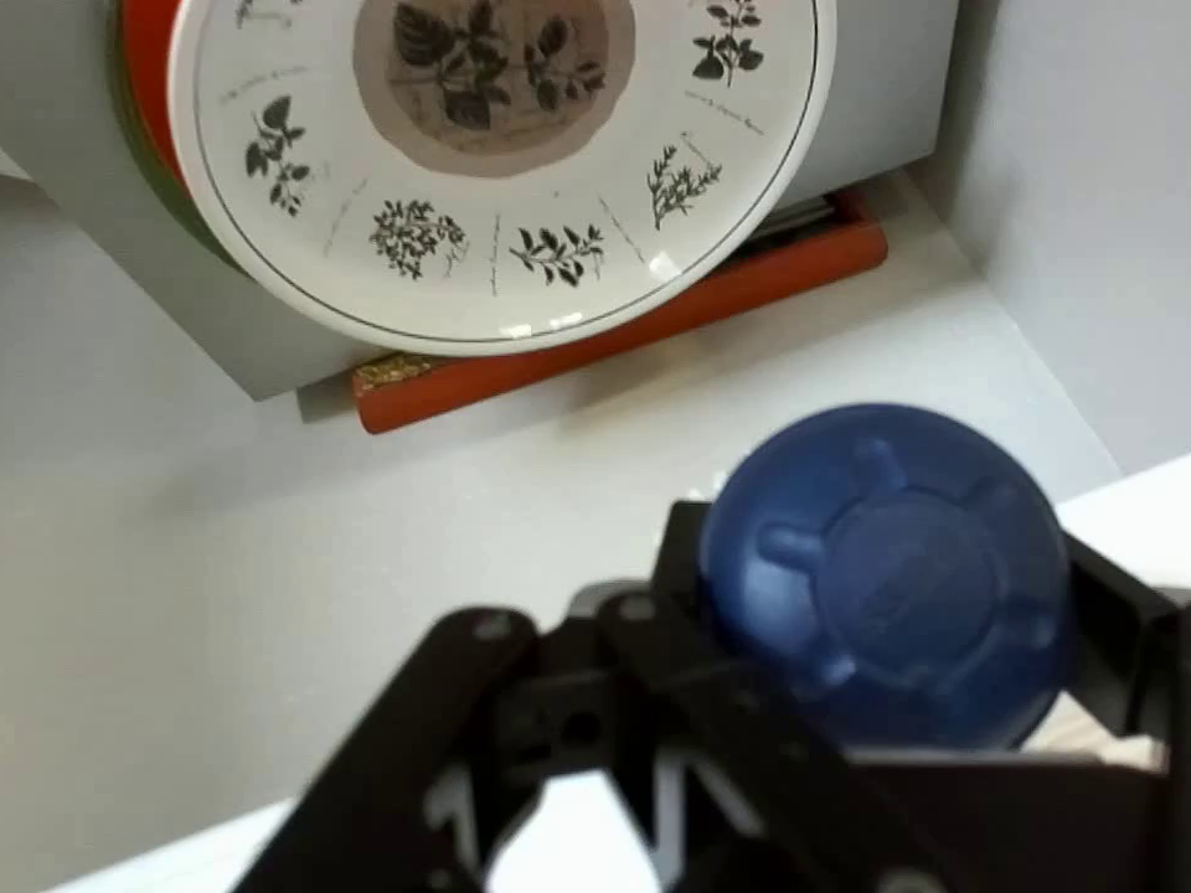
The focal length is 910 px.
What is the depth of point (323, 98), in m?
0.47
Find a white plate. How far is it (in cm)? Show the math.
Location: (483, 169)
Endpoints: (185, 177), (790, 177)
Size in the image = 790 - 185 = 605 px
Physical size ≈ 33.6 cm
Depth = focal length * physical size / size in the image = 910 * 33.6 / 605 = 50.5 cm
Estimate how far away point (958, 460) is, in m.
0.14
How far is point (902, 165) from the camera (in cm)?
80.5
